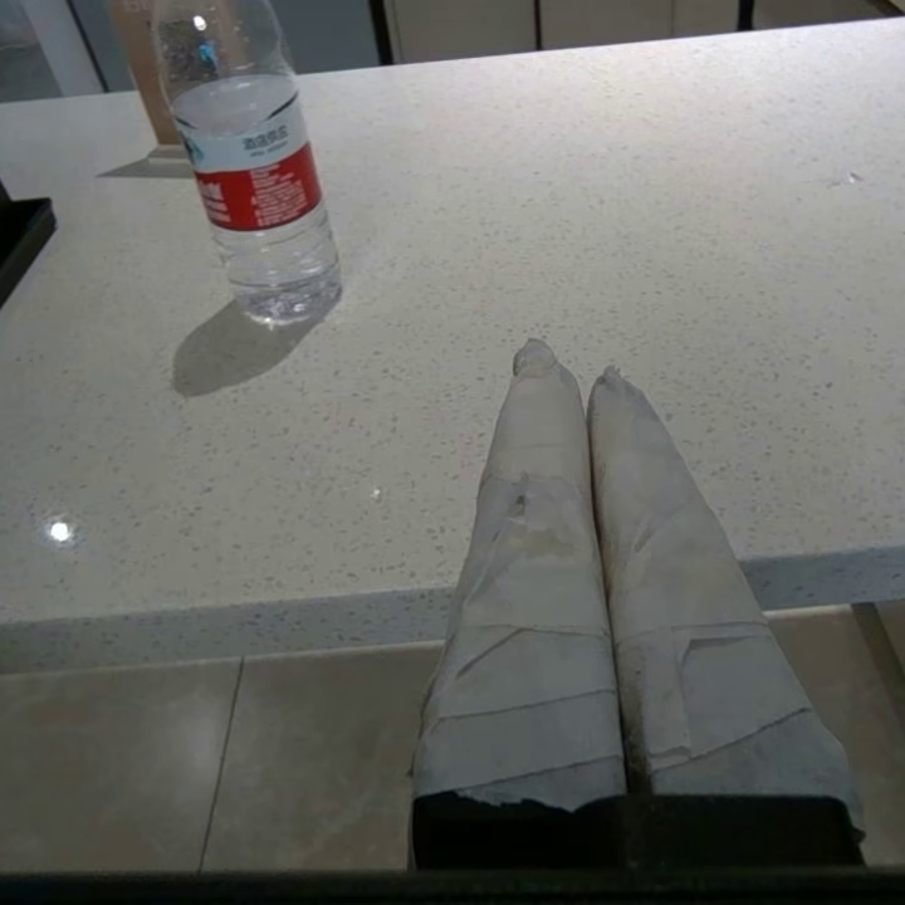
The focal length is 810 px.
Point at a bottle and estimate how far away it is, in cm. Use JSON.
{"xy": [259, 165], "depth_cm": 40.4}
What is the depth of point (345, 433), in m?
0.398
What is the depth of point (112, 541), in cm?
35.8
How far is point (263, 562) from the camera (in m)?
0.344
